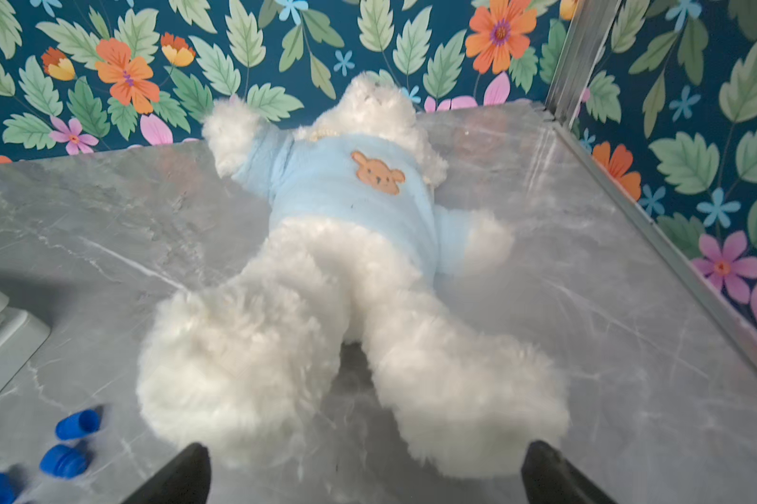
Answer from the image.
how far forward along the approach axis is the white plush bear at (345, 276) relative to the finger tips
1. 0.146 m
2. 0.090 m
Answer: 2
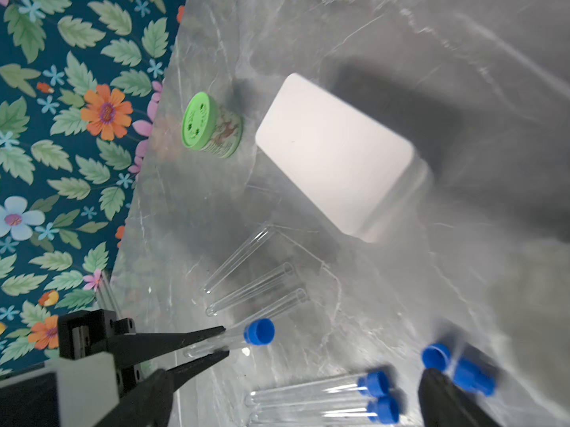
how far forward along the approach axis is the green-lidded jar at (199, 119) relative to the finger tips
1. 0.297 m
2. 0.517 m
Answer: 1
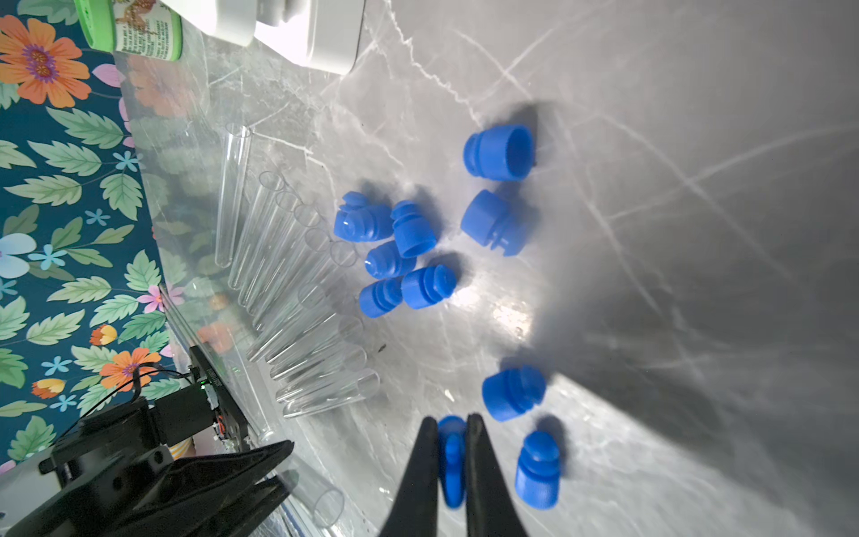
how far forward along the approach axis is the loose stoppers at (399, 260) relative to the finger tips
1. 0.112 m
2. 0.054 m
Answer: 2
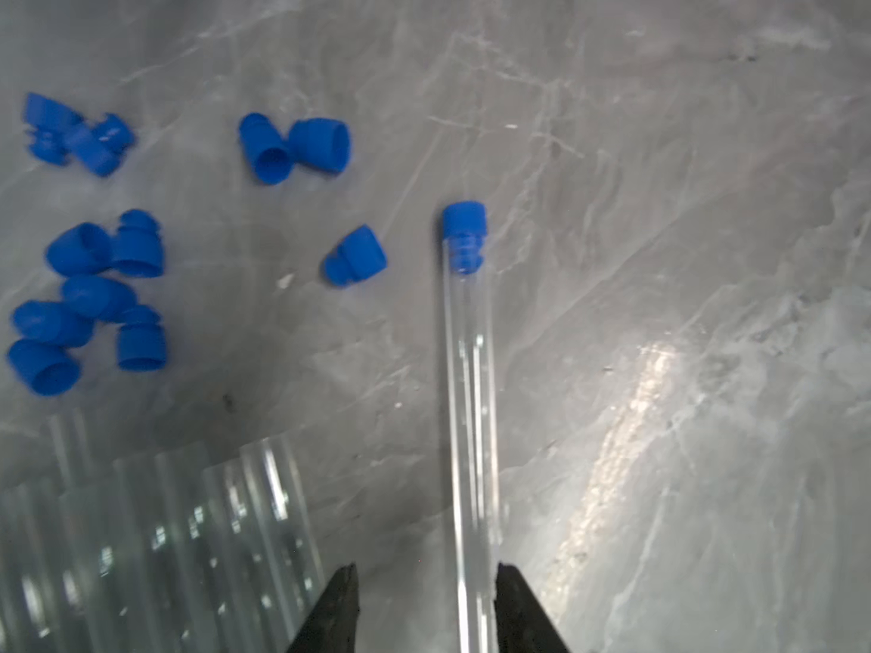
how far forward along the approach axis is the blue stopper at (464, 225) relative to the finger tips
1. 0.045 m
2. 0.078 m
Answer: 2
